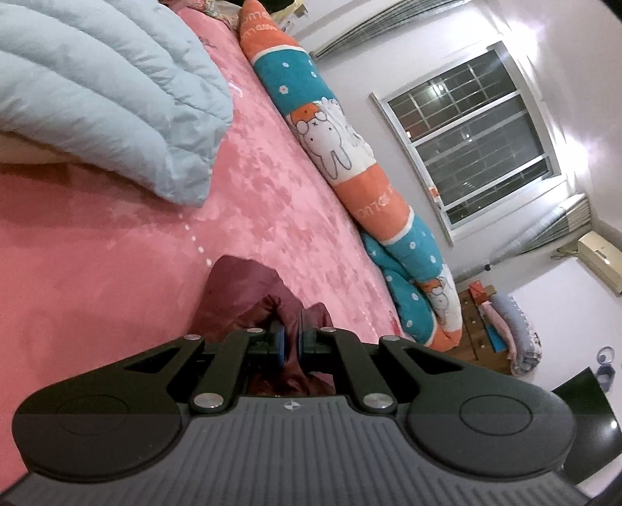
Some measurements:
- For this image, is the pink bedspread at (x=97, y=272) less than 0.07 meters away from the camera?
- No
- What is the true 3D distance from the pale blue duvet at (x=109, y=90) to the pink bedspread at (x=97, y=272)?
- 0.12 meters
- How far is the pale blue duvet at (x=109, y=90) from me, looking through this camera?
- 0.13 meters
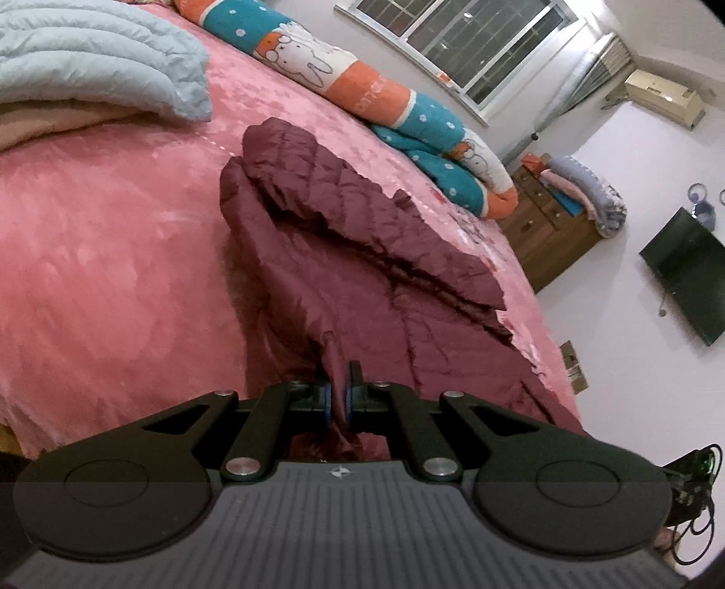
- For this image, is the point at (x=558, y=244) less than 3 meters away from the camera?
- Yes
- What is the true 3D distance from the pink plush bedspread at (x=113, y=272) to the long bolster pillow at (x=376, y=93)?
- 0.95 meters
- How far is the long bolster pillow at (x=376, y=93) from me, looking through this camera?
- 0.89 meters
